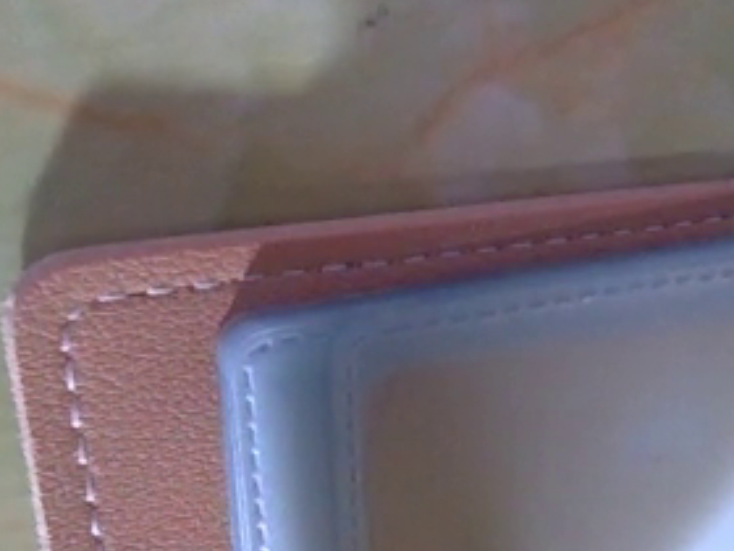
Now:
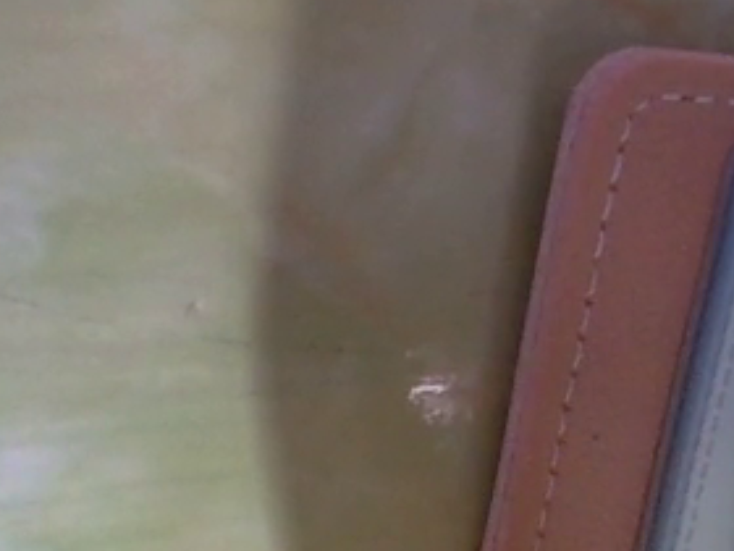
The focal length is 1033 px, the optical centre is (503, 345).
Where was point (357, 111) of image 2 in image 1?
out of view
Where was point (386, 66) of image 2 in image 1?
out of view
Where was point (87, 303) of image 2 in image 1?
out of view
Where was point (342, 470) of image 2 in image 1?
out of view
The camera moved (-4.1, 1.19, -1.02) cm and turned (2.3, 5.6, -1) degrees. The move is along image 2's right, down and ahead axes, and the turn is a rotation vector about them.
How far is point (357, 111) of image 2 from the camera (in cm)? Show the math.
Match in image 1: out of view, so can't triangulate
Estimated depth: about 6.6 cm
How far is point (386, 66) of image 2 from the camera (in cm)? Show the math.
Match in image 1: out of view, so can't triangulate
Estimated depth: about 6.6 cm
